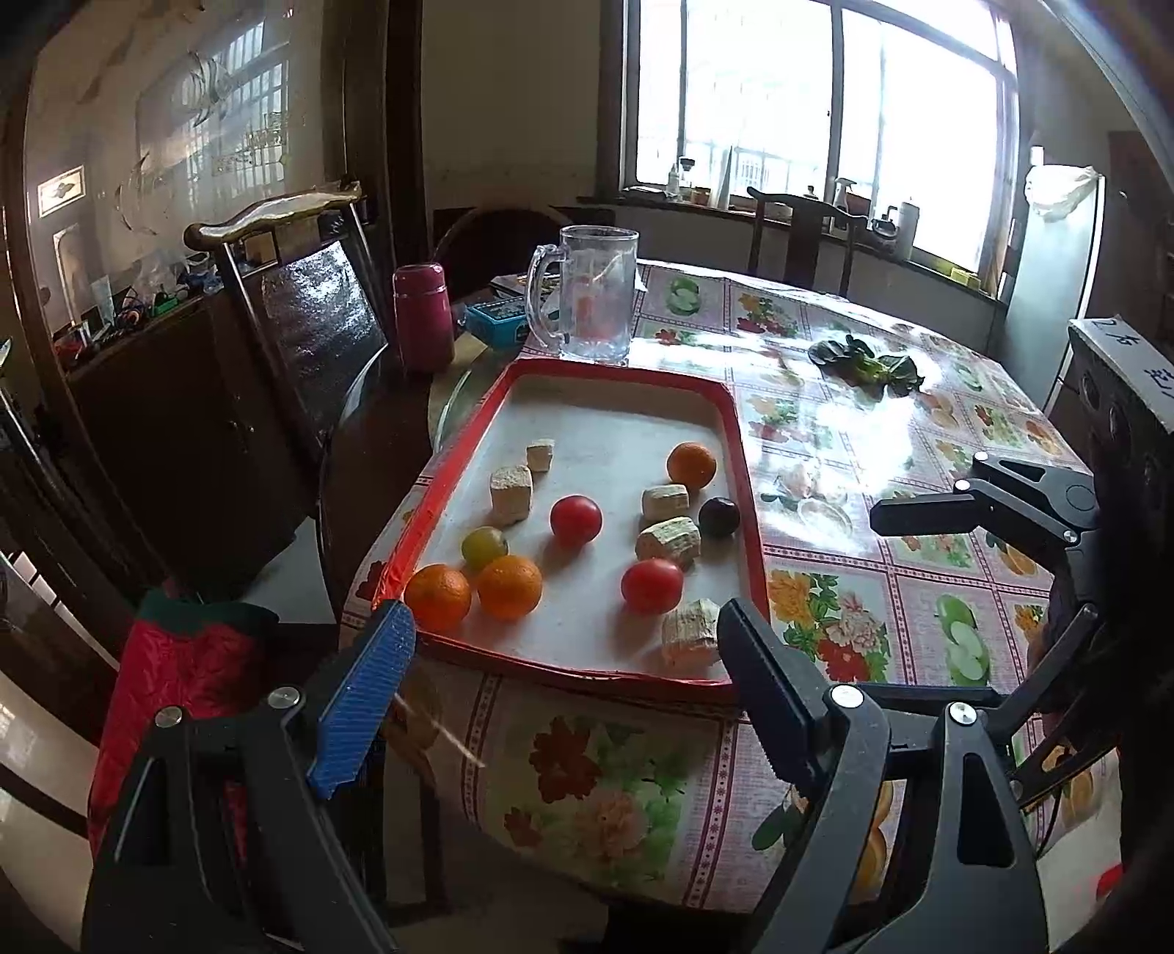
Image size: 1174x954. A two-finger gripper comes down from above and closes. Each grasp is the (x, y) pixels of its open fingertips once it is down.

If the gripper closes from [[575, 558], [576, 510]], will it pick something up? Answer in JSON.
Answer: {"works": true}

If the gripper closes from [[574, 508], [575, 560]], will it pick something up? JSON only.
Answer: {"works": true}

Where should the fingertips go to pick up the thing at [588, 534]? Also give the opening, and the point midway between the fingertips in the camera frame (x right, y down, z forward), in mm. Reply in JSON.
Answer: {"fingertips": [[538, 527], [609, 524]], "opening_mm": 46, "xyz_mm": [6, 28, 289]}

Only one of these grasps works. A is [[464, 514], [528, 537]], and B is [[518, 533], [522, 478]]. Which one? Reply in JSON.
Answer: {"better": "B", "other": "slips"}

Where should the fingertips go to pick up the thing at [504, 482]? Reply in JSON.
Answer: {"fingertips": [[478, 506], [547, 500]]}

